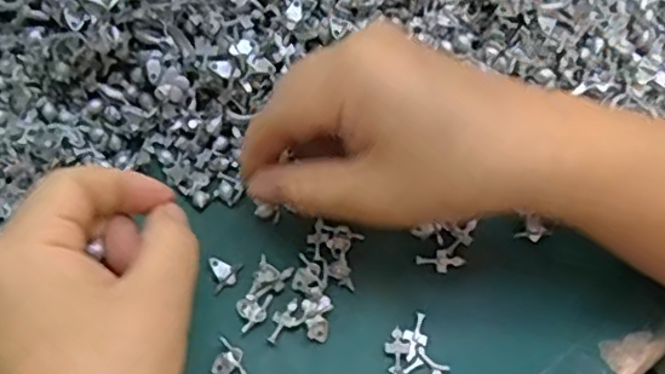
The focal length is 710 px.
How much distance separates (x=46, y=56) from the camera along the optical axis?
0.986ft

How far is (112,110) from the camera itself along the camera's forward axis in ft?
1.065

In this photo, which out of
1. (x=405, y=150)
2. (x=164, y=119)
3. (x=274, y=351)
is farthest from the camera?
(x=164, y=119)

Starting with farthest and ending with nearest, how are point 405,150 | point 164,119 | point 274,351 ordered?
point 164,119 > point 274,351 > point 405,150

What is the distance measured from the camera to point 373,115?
0.240m

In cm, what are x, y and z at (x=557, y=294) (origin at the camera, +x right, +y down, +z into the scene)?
(9.9, 4.8, 30.9)

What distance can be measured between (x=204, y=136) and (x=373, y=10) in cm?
9.5

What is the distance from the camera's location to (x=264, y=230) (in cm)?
31.4

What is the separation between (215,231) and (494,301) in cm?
12.7

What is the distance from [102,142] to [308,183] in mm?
114

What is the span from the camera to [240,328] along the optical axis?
29.2 cm

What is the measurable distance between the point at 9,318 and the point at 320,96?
12.2 cm

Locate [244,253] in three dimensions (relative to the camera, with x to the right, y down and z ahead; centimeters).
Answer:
(-3.9, 2.9, 30.9)

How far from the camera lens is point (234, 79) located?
0.313m

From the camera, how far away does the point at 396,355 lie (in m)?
0.292

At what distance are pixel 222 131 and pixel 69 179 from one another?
3.88 inches

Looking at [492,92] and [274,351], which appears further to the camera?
[274,351]

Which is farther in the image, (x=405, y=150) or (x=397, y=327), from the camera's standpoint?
(x=397, y=327)

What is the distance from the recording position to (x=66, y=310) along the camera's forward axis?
0.209 metres

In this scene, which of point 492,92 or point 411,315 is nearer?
point 492,92

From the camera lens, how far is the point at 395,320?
0.981 feet

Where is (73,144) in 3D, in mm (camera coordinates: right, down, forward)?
(-115, -19, 315)

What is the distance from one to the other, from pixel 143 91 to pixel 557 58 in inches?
7.42
